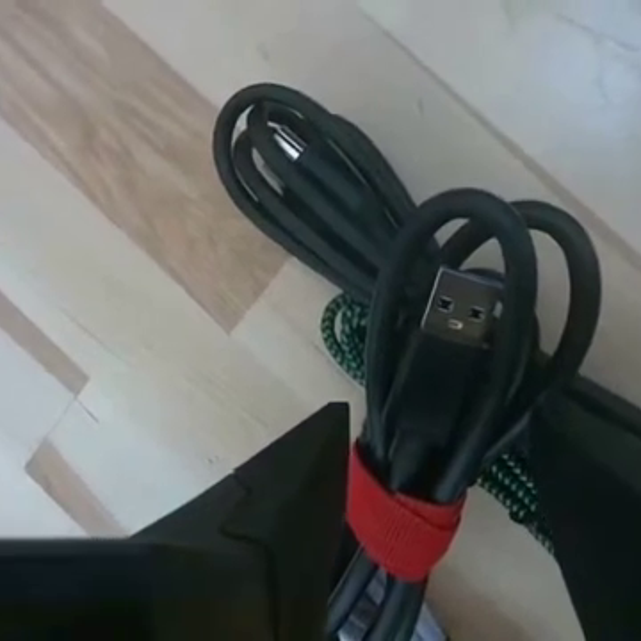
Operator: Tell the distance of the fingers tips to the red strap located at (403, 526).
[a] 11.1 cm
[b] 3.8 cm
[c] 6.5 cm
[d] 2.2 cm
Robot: d
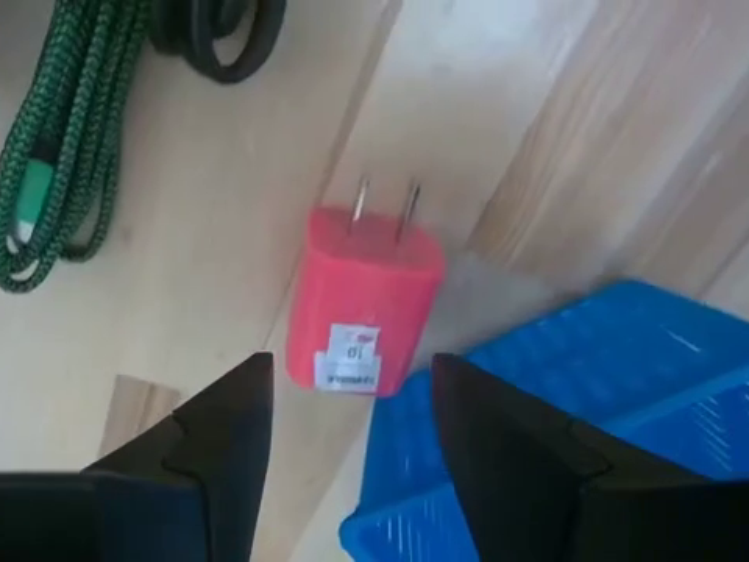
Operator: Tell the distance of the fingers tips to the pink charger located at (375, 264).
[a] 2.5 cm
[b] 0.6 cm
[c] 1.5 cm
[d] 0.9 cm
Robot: a
